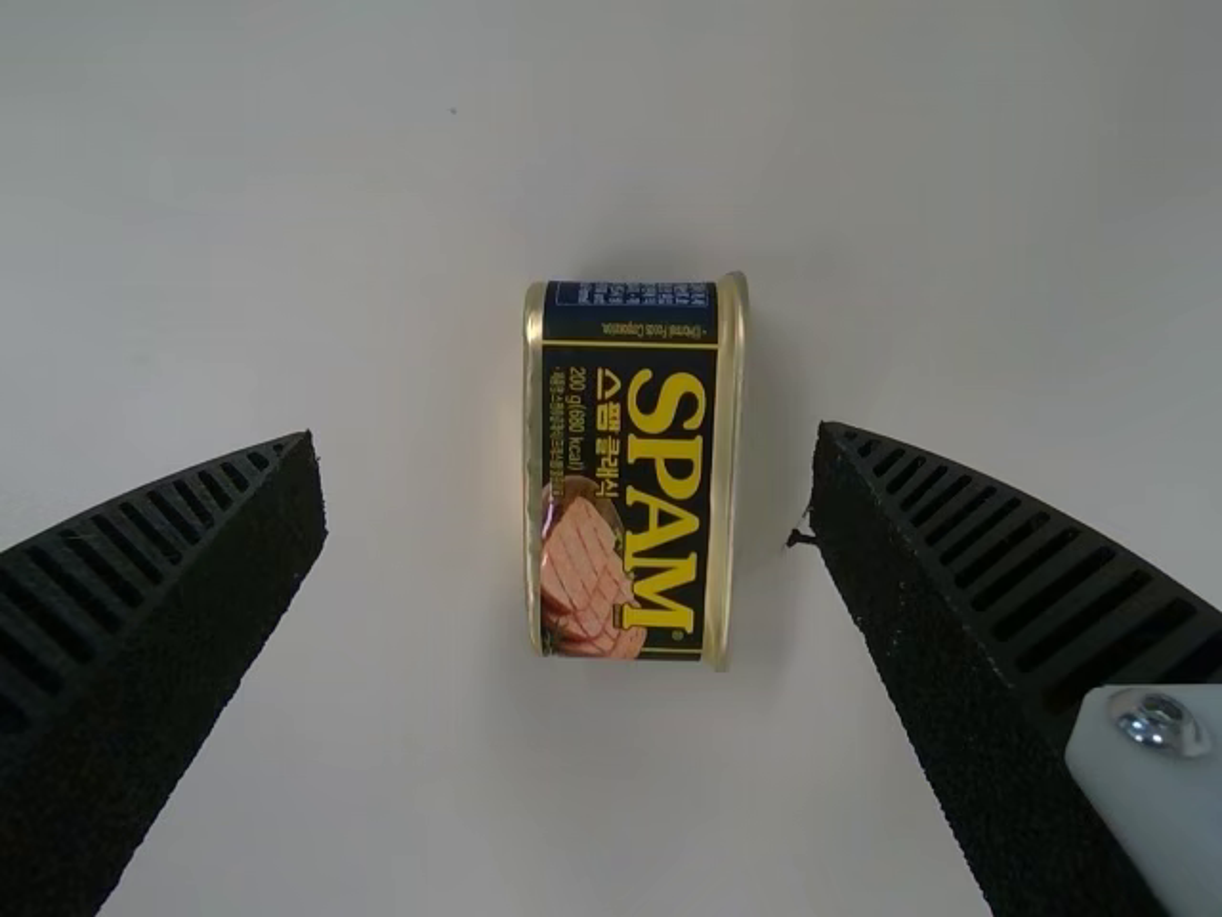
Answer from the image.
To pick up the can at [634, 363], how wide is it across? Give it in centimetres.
Roughly 4.9 cm.
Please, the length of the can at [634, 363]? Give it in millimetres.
Roughly 91 mm.
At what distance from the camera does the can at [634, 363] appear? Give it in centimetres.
Roughly 17.1 cm.
